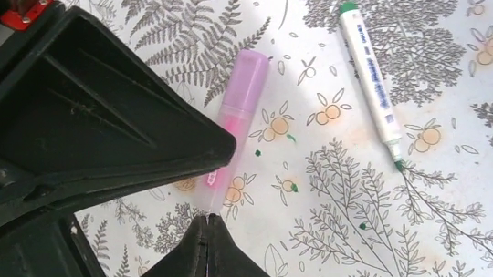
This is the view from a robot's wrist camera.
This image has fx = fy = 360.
1. To grasp the small lilac cap at (251, 66), what opening width is needed?
0.023 m.
2. how long the small lilac cap at (251, 66) is?
0.040 m.
3. distance from the green cap at (346, 6) to the small lilac cap at (251, 66)?
0.073 m.
